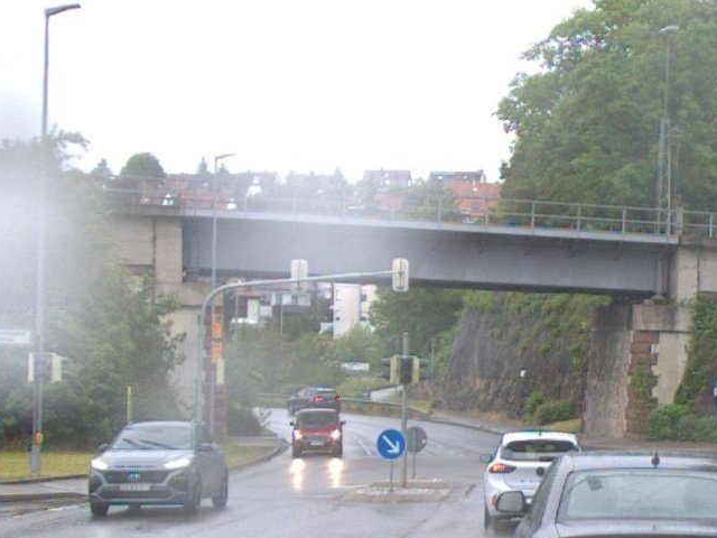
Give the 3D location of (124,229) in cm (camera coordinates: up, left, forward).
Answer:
(141, 897, 7251)

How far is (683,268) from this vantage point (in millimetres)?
74766

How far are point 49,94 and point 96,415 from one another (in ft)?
63.2

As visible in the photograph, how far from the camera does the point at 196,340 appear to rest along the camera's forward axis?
72.8 metres

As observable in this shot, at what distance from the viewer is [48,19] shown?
41.6 m

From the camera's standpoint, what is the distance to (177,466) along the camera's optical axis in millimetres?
31698

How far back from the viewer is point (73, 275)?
204 feet

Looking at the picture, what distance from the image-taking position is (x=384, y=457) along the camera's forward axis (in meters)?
35.6

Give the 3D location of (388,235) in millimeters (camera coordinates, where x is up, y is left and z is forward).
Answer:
(1268, -1257, 74633)

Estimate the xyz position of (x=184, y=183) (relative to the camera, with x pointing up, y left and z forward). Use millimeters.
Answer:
(3125, 6663, 72467)

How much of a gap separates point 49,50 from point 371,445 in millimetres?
11994

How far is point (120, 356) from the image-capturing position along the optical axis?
59828mm

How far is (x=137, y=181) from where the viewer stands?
237ft

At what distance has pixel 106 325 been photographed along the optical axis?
61013mm
